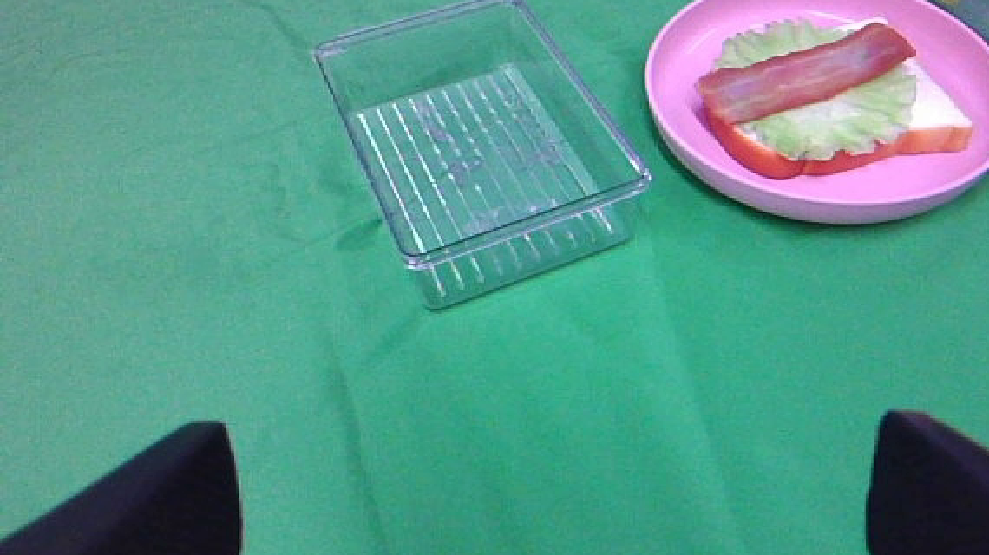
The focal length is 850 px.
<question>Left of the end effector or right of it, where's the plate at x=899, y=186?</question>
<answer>Right</answer>
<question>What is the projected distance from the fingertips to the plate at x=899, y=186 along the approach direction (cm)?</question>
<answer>35.6 cm</answer>
